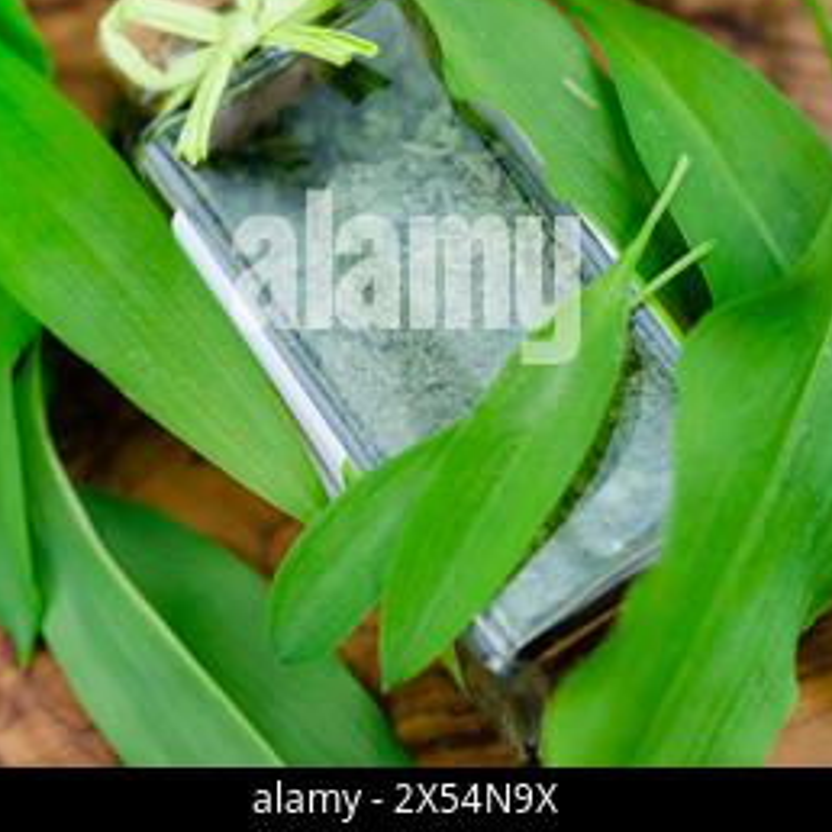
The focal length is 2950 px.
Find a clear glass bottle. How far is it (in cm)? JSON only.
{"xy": [404, 362], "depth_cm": 46.2}
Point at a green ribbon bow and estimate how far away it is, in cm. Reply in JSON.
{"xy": [240, 24], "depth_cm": 47.4}
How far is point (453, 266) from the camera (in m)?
0.46
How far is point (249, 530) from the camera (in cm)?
50.6
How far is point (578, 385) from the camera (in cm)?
44.4
